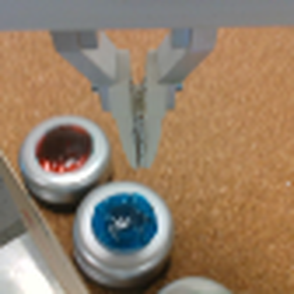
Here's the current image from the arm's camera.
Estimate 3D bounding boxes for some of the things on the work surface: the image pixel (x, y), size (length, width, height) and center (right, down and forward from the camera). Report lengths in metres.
silver jar with blue lid: [68, 155], [0.066, 0.061, 0.043], [-0.060, 0.014, 0.285] m

